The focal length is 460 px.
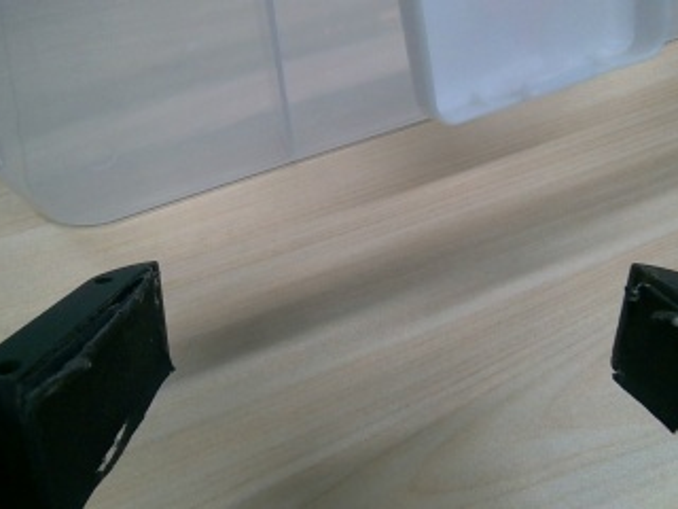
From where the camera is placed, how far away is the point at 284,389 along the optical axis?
0.451ft

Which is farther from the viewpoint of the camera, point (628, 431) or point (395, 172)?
point (395, 172)

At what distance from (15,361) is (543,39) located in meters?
0.13

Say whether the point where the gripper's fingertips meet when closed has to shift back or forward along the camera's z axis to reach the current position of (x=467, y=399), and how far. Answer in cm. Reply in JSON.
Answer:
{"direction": "forward", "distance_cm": 2.2}

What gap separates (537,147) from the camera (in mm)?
172

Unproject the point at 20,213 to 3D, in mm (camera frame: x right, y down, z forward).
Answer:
(-112, -15, 162)

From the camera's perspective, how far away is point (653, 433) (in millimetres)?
131

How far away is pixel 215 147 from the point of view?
0.17m

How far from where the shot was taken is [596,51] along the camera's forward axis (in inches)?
4.83

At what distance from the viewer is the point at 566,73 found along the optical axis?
0.12 m

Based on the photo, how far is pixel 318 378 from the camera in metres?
0.14

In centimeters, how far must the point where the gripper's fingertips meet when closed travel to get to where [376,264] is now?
4.0

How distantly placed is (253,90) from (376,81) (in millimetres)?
49

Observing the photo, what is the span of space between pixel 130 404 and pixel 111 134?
12.7cm

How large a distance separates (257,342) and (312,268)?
3.0 cm

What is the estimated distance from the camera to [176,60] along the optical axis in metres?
0.19

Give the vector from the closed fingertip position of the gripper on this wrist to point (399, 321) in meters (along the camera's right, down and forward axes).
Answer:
(0.007, 0.014, 0.032)

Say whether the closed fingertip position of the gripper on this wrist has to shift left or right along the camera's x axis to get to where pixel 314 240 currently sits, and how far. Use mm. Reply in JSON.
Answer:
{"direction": "left", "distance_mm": 20}

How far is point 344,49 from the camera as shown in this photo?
19.2 cm

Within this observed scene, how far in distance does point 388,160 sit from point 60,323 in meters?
0.12

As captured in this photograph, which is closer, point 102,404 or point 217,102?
point 102,404

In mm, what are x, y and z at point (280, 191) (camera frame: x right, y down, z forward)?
(-21, -22, 165)

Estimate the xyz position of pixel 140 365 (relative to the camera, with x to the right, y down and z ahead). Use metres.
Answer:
(-0.036, 0.020, 0.085)

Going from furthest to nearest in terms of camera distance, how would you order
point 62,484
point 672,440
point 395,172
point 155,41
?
point 155,41, point 395,172, point 672,440, point 62,484

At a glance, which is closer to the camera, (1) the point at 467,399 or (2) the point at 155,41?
(1) the point at 467,399

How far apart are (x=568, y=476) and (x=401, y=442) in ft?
0.16

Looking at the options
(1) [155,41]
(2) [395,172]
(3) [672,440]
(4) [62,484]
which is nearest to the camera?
(4) [62,484]
